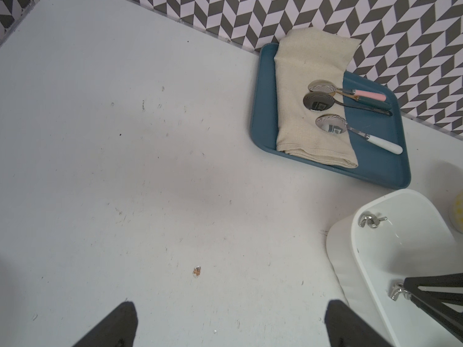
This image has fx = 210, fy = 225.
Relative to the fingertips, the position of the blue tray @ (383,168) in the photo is higher.
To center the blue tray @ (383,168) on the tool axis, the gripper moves 12.4 in to the right and 2.5 in down.
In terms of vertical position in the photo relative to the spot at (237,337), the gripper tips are further up.
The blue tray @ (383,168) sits 17.0 in from the gripper's fingertips.
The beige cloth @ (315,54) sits 17.4 in from the gripper's fingertips.
